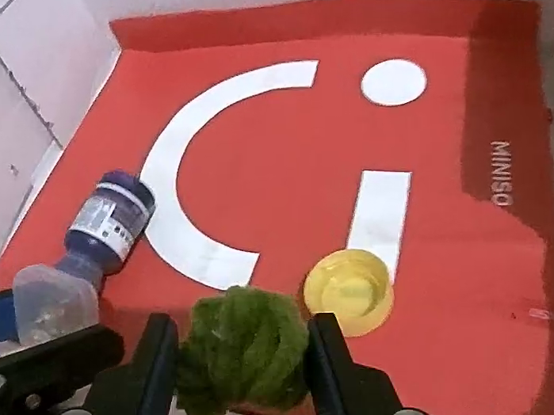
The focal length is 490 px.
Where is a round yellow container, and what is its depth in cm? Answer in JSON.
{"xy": [349, 286], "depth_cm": 16.6}
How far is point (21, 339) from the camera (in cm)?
16.2
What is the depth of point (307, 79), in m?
0.250
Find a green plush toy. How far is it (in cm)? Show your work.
Pixel: (243, 347)
Edges: (241, 401), (243, 287)
Apparent size = √((243 - 241)² + (401 - 287)²) = 114 px
Physical size ≈ 2.7 cm
Distance = focal length · physical size / apparent size = 490 · 2.7 / 114 = 11.6 cm
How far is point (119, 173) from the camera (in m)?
0.209
